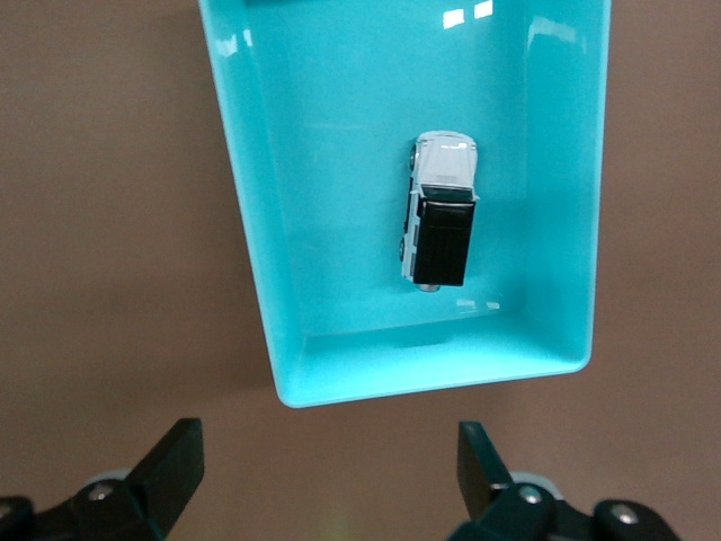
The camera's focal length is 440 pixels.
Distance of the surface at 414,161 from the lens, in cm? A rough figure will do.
around 36 cm

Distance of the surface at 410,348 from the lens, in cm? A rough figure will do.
around 39 cm

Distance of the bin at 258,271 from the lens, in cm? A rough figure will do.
around 30 cm

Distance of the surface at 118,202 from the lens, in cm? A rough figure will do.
around 37 cm

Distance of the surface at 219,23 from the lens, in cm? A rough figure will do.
around 27 cm

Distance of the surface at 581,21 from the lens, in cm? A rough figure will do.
around 29 cm

